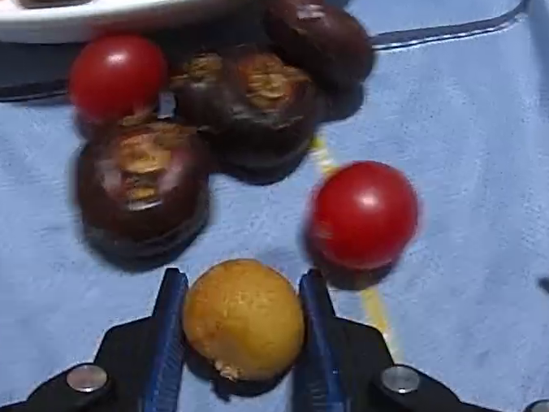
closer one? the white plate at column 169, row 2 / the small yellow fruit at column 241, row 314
the small yellow fruit
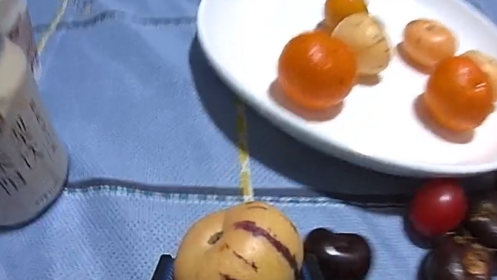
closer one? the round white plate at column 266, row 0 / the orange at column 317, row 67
the orange
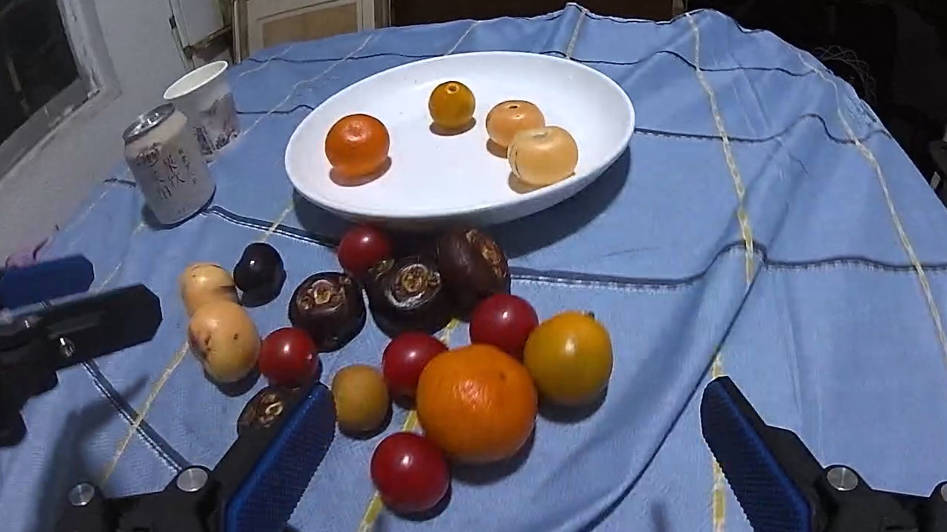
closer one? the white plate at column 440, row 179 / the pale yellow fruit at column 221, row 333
the pale yellow fruit
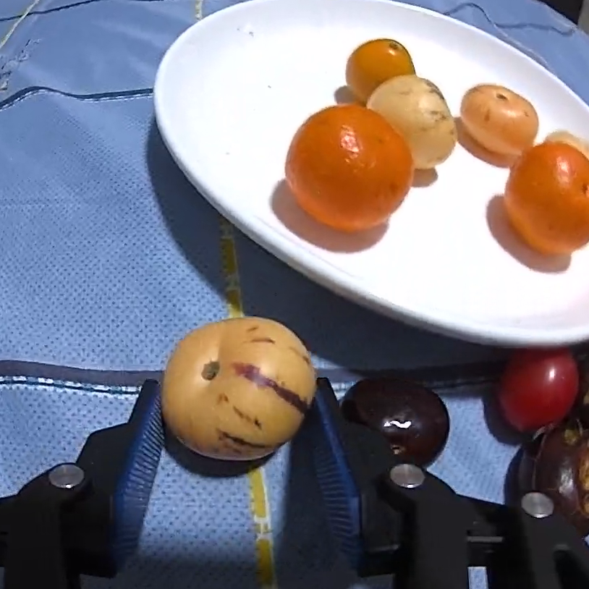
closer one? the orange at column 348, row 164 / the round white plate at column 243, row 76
the orange
